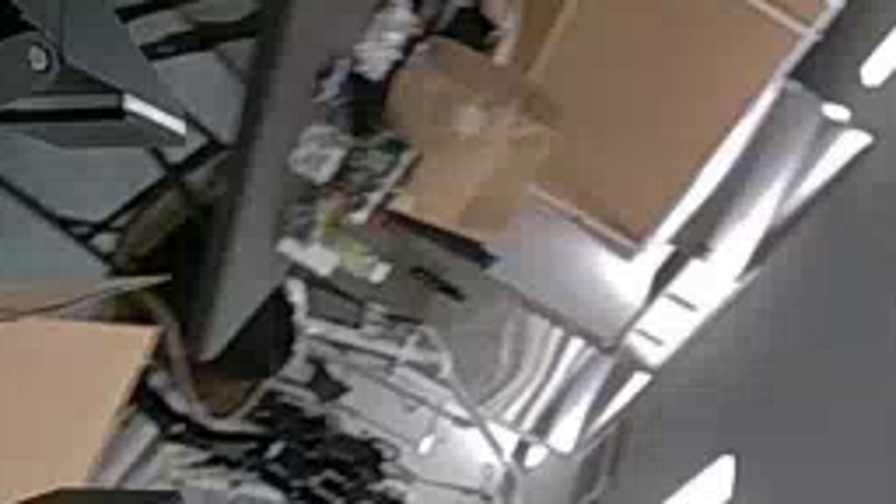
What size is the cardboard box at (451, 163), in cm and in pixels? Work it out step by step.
Real size ≈ 36.3 cm
Opposite edges: (424, 222), (496, 67)
Size in the image = √((496 − 424)² + (222 − 67)²) = 171 px
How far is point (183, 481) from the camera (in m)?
4.477
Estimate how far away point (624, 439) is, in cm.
547.4
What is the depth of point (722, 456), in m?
3.965
